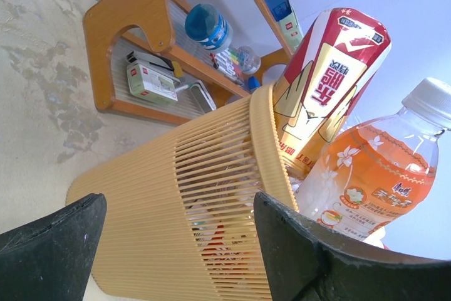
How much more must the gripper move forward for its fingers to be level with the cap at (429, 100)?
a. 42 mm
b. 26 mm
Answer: a.
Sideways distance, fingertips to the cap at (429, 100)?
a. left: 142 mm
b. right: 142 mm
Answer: b.
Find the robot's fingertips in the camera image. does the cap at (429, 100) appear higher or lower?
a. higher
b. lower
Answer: a.
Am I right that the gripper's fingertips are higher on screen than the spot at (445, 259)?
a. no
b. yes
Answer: b.
